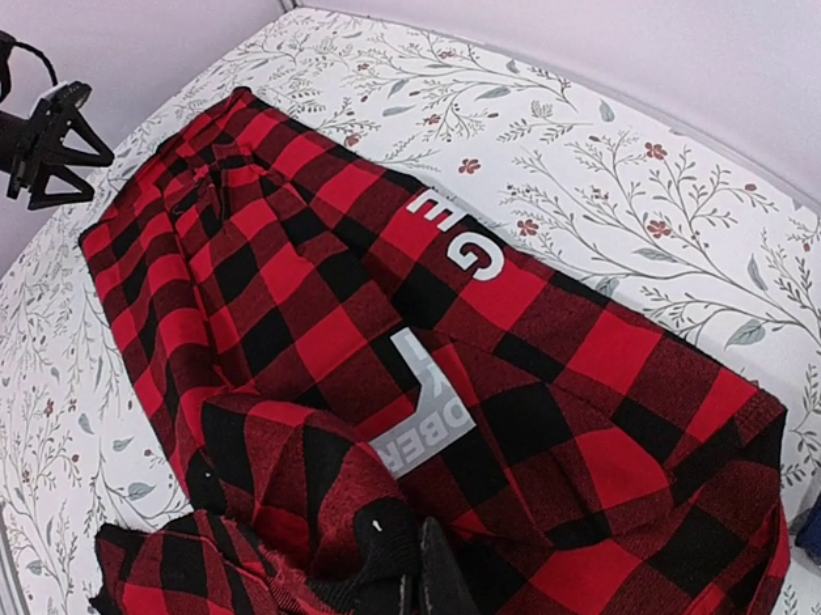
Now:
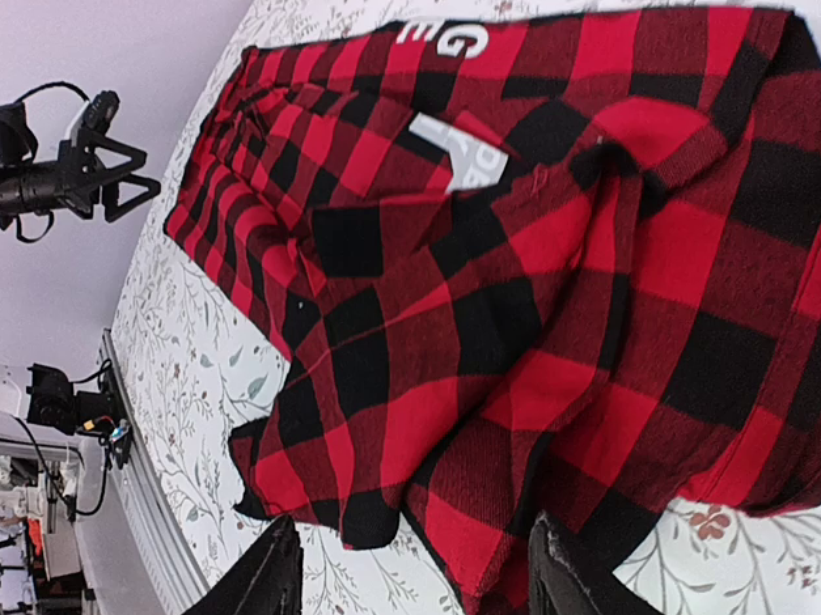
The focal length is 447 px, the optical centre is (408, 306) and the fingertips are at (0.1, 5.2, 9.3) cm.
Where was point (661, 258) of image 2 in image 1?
[578, 578]
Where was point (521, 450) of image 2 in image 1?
out of view
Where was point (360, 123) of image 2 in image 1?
[339, 295]
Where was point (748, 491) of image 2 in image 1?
out of view
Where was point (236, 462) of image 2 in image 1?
[101, 563]
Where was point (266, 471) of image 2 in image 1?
[136, 597]
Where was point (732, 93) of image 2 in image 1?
[698, 463]
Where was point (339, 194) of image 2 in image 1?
[290, 358]
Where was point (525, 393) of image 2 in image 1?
out of view
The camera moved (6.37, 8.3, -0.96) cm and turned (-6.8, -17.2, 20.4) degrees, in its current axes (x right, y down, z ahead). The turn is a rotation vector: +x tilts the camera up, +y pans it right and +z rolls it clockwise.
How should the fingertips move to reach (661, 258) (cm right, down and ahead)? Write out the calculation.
Match in image 1: (578, 578)
Lens distortion: too large to triangulate
Depth ≈ 15.5 cm
Right of the camera ≈ 9.9 cm
Down from the camera ≈ -1.9 cm
Offset = (right, down, depth) − fingertips = (9.9, -1.9, 15.5) − (0.1, 5.2, 9.3) = (9.8, -7.1, 6.2) cm
Would closing now pinch that exact spot? no
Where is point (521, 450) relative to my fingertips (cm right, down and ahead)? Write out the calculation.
Match in image 1: out of view, so can't triangulate
Depth ≈ 15.0 cm
Right of the camera ≈ 4.0 cm
Down from the camera ≈ 5.1 cm
Offset = (right, down, depth) − fingertips = (4.0, 5.1, 15.0) − (0.1, 5.2, 9.3) = (3.9, -0.1, 5.7) cm
Would closing now pinch that exact spot? no
